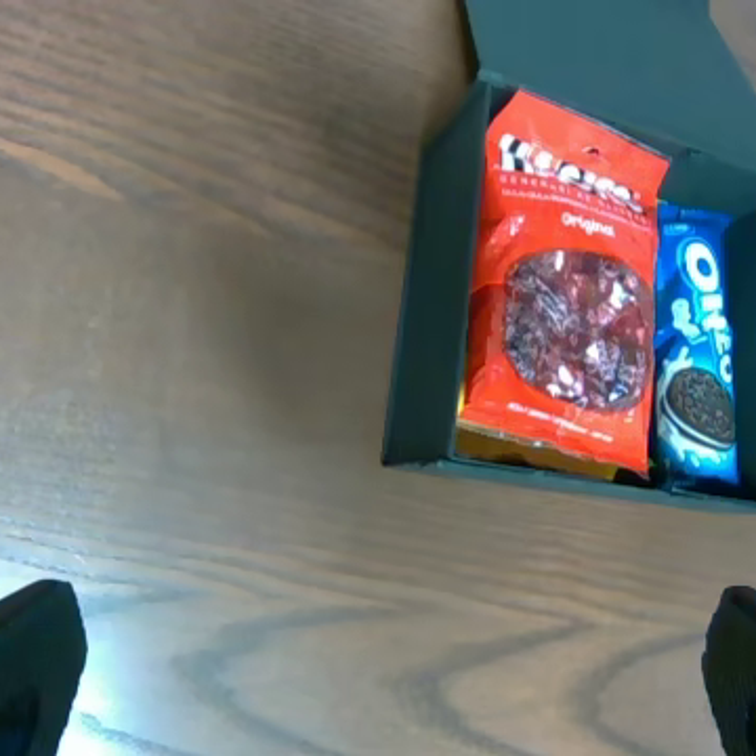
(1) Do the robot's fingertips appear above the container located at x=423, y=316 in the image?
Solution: no
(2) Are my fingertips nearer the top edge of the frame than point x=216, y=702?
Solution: yes
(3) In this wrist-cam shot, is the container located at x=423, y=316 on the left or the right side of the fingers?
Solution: right
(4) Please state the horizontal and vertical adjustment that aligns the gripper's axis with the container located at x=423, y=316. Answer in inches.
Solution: right by 0.7 inches and down by 2.0 inches
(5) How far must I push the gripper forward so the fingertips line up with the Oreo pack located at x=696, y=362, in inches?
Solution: 10.6 inches
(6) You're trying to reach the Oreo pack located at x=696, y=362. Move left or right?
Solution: right
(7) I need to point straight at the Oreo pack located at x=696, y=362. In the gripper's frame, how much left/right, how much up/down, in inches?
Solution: right by 6.6 inches and down by 3.3 inches
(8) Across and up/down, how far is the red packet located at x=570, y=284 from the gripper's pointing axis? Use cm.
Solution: right by 8.3 centimetres and down by 2.7 centimetres
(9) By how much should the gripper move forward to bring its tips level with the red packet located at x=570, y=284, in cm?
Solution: 22.8 centimetres
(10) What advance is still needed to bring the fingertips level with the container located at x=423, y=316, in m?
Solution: 0.253 metres
